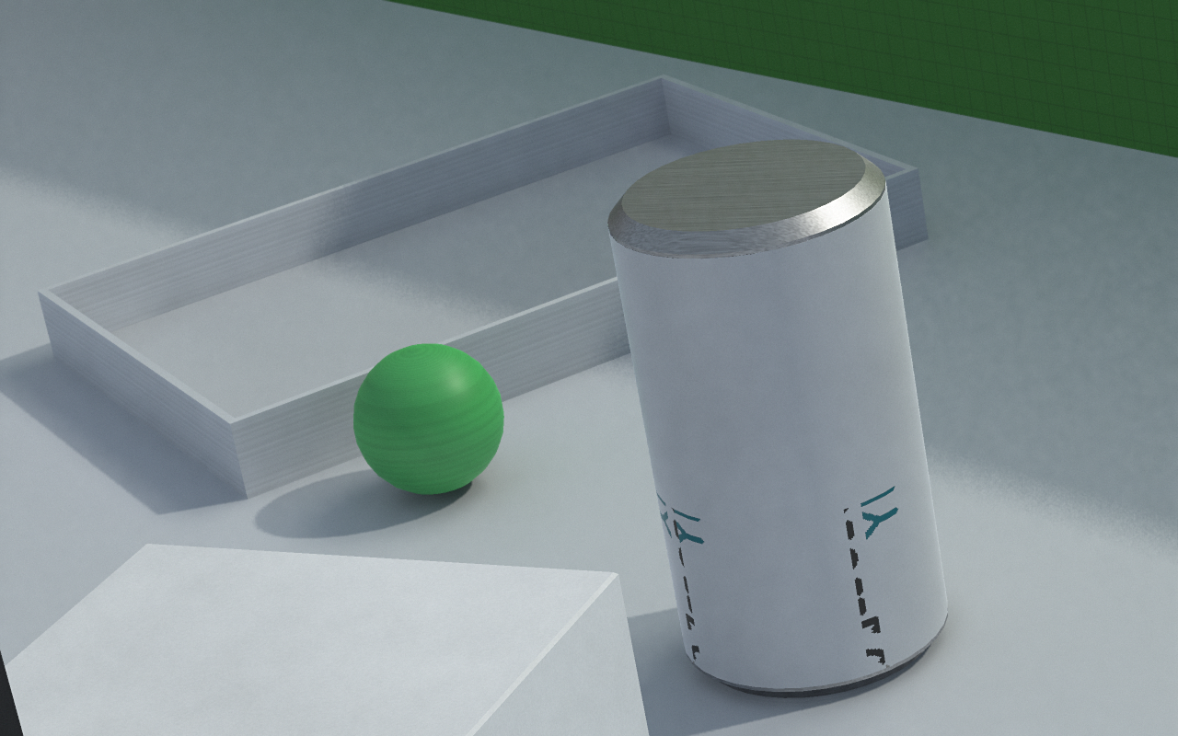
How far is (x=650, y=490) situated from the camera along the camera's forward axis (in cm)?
92.9

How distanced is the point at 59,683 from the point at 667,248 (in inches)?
6.66

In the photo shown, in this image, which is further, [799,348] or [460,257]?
[460,257]

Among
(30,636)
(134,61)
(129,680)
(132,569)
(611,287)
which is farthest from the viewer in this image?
(134,61)

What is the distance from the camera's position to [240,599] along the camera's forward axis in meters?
0.737

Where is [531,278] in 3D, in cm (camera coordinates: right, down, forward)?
(-1.9, -2.9, 108.8)

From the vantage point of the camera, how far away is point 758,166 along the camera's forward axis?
0.794m

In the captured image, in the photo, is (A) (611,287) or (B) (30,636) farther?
(A) (611,287)

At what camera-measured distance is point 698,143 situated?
1180 millimetres

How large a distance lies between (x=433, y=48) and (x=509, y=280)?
0.936ft

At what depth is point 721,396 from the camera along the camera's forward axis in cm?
77.3

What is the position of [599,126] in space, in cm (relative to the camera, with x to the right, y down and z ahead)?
(0.4, -8.5, 118.1)

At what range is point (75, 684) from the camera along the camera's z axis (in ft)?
2.335

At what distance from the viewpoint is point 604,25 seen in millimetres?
1472

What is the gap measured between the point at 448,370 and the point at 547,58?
1.319 ft

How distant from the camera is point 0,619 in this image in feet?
3.035

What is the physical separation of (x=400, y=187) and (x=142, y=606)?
0.424 meters
